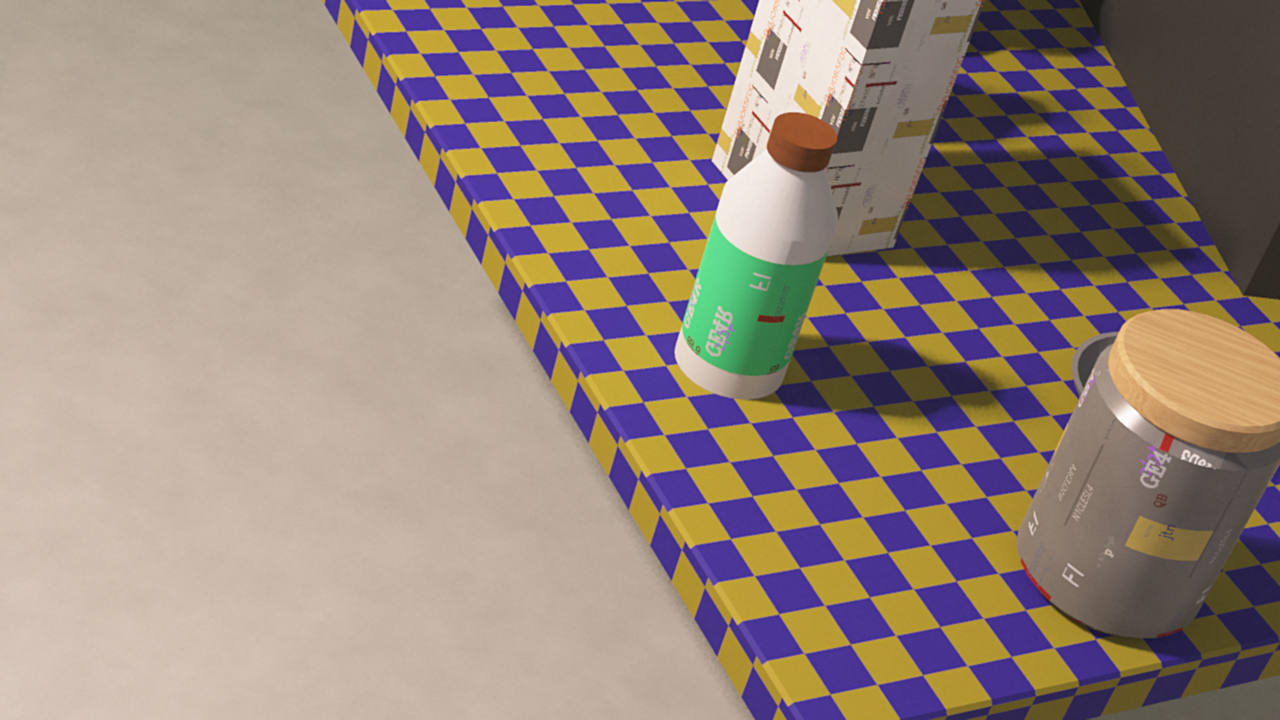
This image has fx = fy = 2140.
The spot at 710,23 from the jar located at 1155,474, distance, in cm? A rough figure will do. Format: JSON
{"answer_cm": 52}
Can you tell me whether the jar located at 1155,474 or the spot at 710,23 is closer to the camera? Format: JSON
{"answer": "jar located at 1155,474"}
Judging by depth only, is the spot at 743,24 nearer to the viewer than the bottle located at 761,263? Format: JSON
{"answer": false}
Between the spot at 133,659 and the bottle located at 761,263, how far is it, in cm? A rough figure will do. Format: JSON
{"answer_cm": 81}
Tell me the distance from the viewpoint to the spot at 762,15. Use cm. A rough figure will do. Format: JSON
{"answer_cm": 114}
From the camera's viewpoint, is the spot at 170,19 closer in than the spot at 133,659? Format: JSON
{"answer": false}
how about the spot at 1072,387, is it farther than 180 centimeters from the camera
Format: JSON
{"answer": false}
